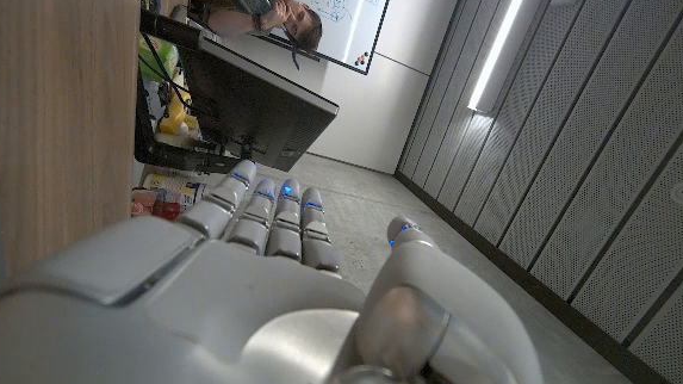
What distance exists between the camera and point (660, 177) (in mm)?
971

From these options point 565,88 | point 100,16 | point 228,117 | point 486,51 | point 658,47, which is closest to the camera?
point 100,16

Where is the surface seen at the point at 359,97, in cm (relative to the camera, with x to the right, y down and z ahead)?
(17.5, -83.2, 253.9)

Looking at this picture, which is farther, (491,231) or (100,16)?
(491,231)

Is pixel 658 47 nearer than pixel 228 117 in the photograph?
No

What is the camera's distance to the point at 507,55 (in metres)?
1.69

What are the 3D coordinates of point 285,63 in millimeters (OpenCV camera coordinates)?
(-478, -1016, 2318)

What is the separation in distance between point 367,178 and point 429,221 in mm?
762

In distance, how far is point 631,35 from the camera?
3.733ft

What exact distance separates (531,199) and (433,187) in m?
0.86

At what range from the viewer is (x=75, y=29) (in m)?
0.26

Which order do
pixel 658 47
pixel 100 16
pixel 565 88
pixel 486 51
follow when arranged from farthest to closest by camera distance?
pixel 486 51, pixel 565 88, pixel 658 47, pixel 100 16

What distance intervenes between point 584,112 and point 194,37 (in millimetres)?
1632

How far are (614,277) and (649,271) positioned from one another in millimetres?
106

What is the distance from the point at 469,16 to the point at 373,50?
85.4 centimetres

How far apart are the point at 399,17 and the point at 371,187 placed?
55.96 inches

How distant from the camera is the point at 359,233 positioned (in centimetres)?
134.1

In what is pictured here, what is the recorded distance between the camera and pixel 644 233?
0.98 metres

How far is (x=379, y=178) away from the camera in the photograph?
2.62 metres

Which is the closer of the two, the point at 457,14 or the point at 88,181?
the point at 88,181

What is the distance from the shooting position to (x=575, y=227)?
1200 millimetres

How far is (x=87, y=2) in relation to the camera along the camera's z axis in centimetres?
27.4

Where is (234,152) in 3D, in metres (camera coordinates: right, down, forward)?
(-0.409, -0.140, 1.031)
